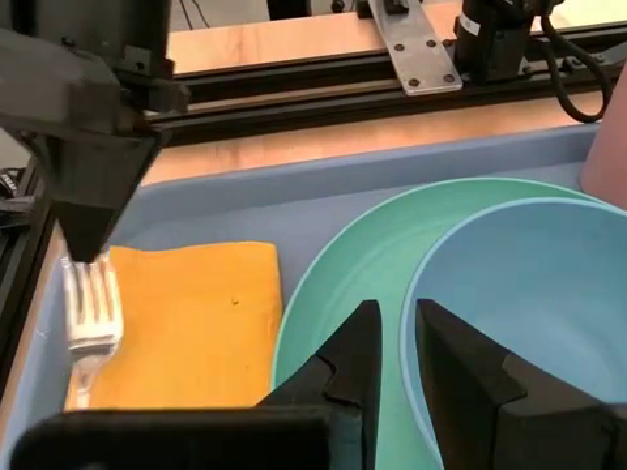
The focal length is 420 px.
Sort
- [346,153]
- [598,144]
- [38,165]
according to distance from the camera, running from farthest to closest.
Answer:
[346,153] > [598,144] > [38,165]

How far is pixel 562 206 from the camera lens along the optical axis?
18.4 cm

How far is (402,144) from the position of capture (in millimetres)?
336

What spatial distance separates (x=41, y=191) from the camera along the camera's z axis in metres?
0.320

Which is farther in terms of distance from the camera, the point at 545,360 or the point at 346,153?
the point at 346,153

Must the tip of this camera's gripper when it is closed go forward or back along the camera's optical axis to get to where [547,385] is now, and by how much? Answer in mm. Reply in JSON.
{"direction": "back", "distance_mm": 49}

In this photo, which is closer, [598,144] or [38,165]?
[38,165]

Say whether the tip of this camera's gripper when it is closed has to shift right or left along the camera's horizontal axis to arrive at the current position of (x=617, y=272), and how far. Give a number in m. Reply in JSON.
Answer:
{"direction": "right", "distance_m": 0.125}

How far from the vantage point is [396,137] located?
34.1 cm

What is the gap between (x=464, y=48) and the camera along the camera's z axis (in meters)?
0.347

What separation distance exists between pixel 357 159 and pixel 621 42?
305mm

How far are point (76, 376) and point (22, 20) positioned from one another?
6.85 inches

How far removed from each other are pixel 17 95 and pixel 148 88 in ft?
0.252

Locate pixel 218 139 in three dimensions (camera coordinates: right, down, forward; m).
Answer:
(-0.076, -0.078, 0.355)

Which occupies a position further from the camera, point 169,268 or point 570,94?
point 570,94

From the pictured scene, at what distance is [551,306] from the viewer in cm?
21.2

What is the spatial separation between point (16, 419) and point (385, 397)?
0.605 ft

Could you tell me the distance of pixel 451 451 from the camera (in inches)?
3.01

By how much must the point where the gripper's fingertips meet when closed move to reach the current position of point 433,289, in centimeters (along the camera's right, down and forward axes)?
(3.2, 0.4, 7.4)

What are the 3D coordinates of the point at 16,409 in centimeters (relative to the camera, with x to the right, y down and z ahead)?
(-14.8, 8.8, 22.5)

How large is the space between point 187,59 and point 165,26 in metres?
0.246

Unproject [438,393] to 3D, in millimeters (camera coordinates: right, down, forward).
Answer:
(25, 32, 83)

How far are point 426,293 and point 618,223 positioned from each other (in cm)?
9.5

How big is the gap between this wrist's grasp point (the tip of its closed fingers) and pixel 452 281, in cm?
9.4

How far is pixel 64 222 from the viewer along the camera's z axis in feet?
0.692

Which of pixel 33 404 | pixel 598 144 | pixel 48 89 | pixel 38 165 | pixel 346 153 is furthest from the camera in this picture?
pixel 346 153

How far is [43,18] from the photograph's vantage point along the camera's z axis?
0.567 ft
